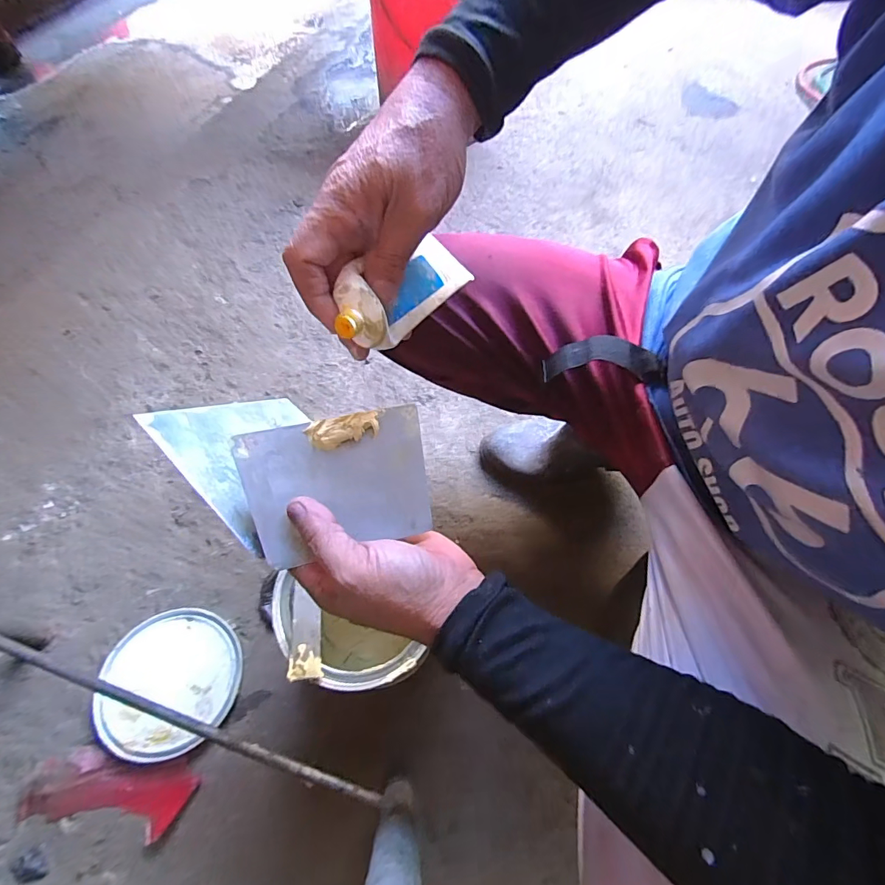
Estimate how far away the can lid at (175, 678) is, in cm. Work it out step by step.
Endpoints: (167, 611), (167, 761)
Actual span ≈ 17.4 cm
Span in the image = 761 − 611 = 150 px
Focal length ≈ 440 px
Distance from the camera = focal length × actual span / span in the image = 440 × 17.4 / 150 = 51.0 cm
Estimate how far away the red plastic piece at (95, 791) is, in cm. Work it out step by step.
Endpoints: (30, 776), (186, 805)
Actual span ≈ 16.8 cm
Span in the image = √((186 − 30)² + (805 − 776)²) = 159 px
Distance from the camera = focal length × actual span / span in the image = 440 × 16.8 / 159 = 46.5 cm
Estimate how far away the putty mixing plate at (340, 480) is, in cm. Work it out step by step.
Endpoints: (248, 506), (426, 473)
Actual span ≈ 11.7 cm
Span in the image = √((426 − 248)² + (506 − 473)²) = 181 px
Distance from the camera = focal length × actual span / span in the image = 440 × 11.7 / 181 = 28.4 cm
